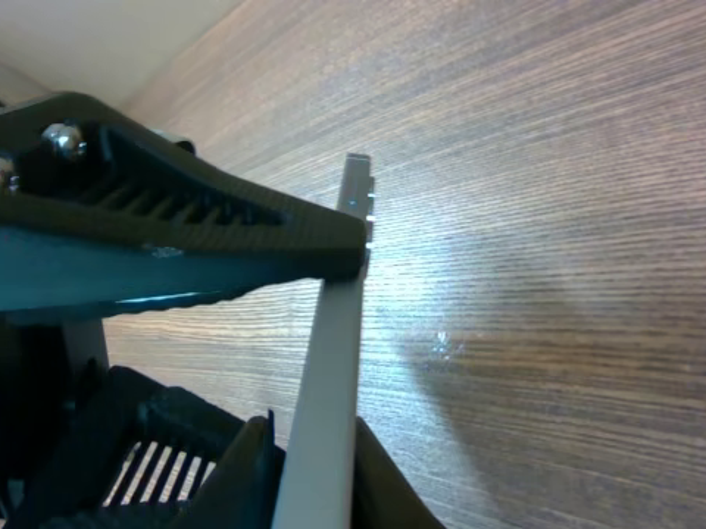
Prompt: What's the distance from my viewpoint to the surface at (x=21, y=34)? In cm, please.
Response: Roughly 61.5 centimeters.

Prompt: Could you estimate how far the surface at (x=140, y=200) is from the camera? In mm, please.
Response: Roughly 91 millimeters.

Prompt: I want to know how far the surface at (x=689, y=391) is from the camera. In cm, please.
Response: Roughly 15.4 centimeters.

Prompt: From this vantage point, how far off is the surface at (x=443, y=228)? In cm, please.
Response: Roughly 23.6 centimeters.

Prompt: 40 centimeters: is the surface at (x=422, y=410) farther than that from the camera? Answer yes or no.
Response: No.

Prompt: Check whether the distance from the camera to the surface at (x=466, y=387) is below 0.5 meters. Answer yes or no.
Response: Yes.

